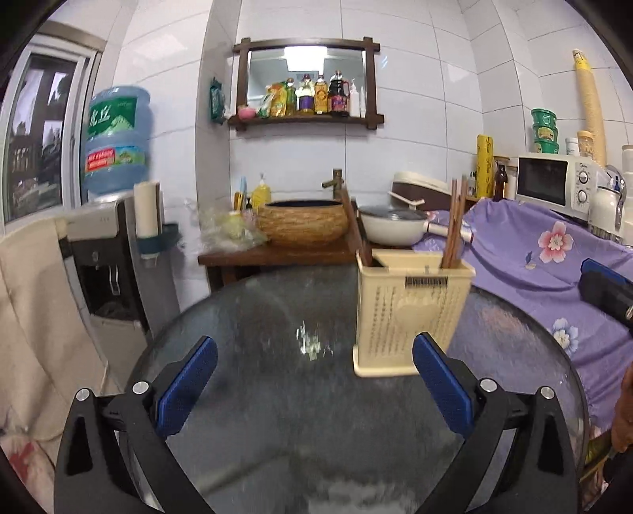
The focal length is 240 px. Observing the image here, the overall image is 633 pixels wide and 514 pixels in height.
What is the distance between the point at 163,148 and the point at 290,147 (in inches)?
24.63

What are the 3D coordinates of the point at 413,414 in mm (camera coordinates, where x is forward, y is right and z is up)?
(235, 117, -178)

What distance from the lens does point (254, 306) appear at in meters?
0.490

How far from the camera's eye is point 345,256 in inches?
32.12

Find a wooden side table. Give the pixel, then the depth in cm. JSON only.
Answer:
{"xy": [277, 253], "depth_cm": 82.3}

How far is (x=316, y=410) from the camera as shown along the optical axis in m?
0.253

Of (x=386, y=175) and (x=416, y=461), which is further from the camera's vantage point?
(x=386, y=175)

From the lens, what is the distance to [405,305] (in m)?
0.261

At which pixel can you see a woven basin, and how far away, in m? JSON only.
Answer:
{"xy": [303, 222], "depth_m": 0.816}

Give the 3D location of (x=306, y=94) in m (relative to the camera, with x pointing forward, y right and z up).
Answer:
(0.946, -0.048, 0.815)

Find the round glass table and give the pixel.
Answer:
[277, 395]

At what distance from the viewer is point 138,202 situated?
57.4 cm

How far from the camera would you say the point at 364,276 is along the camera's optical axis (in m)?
0.254

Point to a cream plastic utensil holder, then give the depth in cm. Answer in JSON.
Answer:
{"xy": [410, 312], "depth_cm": 26.4}

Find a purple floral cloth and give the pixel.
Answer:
(546, 257)

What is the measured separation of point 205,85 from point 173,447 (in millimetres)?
1085

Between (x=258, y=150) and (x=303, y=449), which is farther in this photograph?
(x=258, y=150)

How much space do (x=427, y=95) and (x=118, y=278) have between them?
1.666 meters

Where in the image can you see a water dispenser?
(115, 253)

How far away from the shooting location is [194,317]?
43.8cm

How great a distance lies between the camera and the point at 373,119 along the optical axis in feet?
3.338

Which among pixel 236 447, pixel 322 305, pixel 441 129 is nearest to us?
pixel 236 447

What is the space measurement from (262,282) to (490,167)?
1.260 meters
